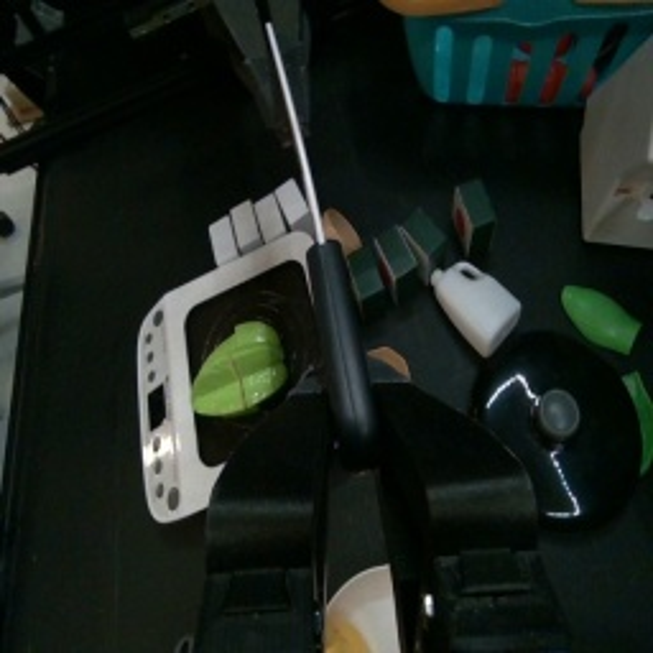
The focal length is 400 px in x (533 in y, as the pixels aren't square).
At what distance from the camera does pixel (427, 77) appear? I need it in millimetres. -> Looks like 370 millimetres.
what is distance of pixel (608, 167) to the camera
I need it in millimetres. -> It's 295 millimetres away.
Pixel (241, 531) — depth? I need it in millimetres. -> 71 millimetres, roughly.
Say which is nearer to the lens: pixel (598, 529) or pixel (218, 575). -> Closer: pixel (218, 575)
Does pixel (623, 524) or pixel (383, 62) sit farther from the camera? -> Farther: pixel (383, 62)
